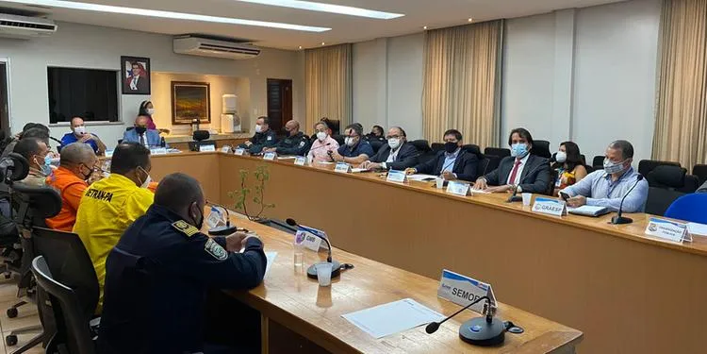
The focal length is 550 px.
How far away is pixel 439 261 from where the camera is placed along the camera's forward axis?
3713 mm

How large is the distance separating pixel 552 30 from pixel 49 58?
23.6ft

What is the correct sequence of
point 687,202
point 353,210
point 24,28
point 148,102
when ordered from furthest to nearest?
point 148,102 → point 24,28 → point 353,210 → point 687,202

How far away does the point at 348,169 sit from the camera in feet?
16.1

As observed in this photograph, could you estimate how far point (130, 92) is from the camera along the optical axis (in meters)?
9.05

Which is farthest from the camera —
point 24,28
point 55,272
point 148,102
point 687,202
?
point 148,102

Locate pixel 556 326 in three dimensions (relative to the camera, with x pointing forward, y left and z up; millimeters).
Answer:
(1619, -600, -440)

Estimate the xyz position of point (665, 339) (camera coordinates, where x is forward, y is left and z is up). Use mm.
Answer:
(2357, -1344, -697)

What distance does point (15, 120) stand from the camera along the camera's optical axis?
25.8 feet

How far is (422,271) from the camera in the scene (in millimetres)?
3859

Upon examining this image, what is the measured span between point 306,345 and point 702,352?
5.30 feet

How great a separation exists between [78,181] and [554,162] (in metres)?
3.81

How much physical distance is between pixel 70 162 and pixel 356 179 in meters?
2.21

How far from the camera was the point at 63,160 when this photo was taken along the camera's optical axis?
3113 millimetres

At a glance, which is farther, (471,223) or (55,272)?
(471,223)

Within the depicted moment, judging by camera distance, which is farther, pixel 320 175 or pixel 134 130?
pixel 134 130

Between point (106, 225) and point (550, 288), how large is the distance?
2.18 metres

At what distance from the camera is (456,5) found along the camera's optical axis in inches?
262

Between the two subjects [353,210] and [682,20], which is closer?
[353,210]

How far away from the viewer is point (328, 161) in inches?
235

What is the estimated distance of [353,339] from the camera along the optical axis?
5.00 ft

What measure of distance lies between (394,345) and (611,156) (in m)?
2.66

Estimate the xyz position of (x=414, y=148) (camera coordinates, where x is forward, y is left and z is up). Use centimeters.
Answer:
(593, -66, 31)
